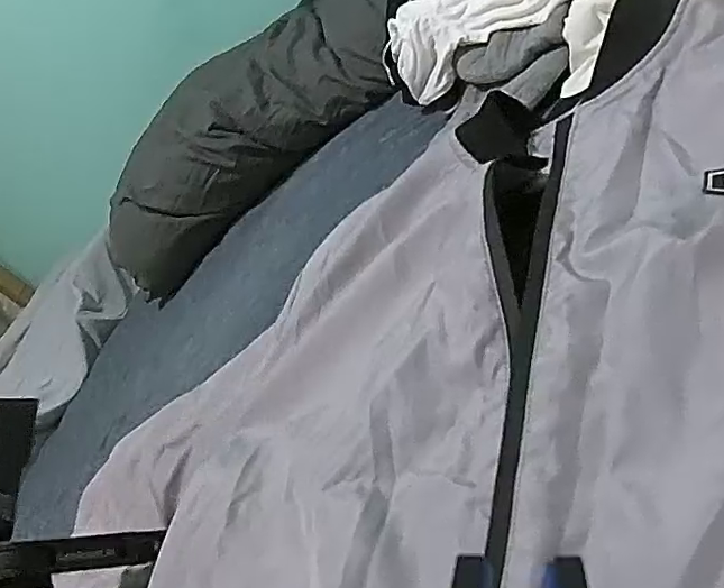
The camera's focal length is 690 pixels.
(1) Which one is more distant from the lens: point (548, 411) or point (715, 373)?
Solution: Point (548, 411).
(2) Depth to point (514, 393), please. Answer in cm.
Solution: 26.2 cm.
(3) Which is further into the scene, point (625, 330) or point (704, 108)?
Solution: Point (704, 108).
